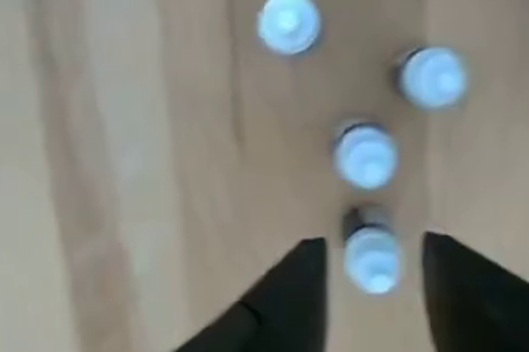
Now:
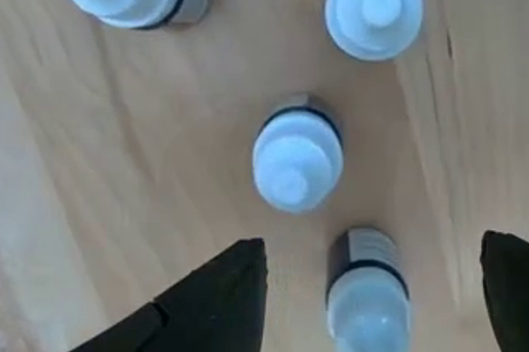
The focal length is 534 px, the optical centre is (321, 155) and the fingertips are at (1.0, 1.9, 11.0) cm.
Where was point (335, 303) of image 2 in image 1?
[355, 244]
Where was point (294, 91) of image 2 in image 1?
[356, 113]
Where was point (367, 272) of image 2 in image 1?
[376, 230]
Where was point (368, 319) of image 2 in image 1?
[378, 255]
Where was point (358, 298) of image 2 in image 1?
[374, 243]
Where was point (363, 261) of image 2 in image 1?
[374, 224]
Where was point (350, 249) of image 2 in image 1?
[366, 215]
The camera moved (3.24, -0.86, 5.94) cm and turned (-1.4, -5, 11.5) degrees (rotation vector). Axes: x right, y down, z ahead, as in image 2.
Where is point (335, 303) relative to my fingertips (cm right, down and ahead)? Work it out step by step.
In image 1: (355, 244)
Lens distortion: small
With the camera's turn undone = (355, 244) rotated by (1.4, 5, -11.5) degrees = (418, 218)
Parallax in y = 218 - 303 = -85 px
Pixels from centre = 218 - 155 = 63 px
Depth = (focal length × move down - pixels from centre × move ahead) / parallax = (534 × (-0.86) - 63 × 5.94) / (-85) = (-459.24 - 374.22) / (-85) = -833.46 / (-85) = 9.8 cm
Right of the camera = (x - centre x) × depth / focal length = (335 - 321) × 9.8 / 534 = 0.3 cm
Down from the camera = (y - centre y) × depth / focal length = (303 - 155) × 9.8 / 534 = 2.7 cm
From the fingertips = (right, down, depth) - fingertips = (0.3, 2.7, 9.8) - (1.0, 1.9, 11.0) = (-0.7, 0.8, -1.2) cm
Between the fingers? yes
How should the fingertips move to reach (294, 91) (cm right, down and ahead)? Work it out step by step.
In image 1: (356, 113)
Lens distortion: small
With the camera's turn undone = (356, 113) rotated by (1.4, 5, -11.5) degrees = (392, 89)
Parallax in x = 392 - 294 = 98 px
Pixels from centre = 392 - 321 = 71 px
Depth = (focal length × move right - pixels from centre × move ahead) / parallax = (534 × 3.24 - 71 × 5.94) / 98 = (1730.16 - 421.74) / 98 = 1308.42 / 98 = 13.4 cm
Right of the camera = (x - centre x) × depth / focal length = (294 - 321) × 13.4 / 534 = -0.7 cm
Down from the camera = (y - centre y) × depth / focal length = (91 - 155) × 13.4 / 534 = -1.6 cm
From the fingertips = (right, down, depth) - fingertips = (-0.7, -1.6, 13.4) - (1.0, 1.9, 11.0) = (-1.7, -3.5, 2.4) cm
Between the fingers? no
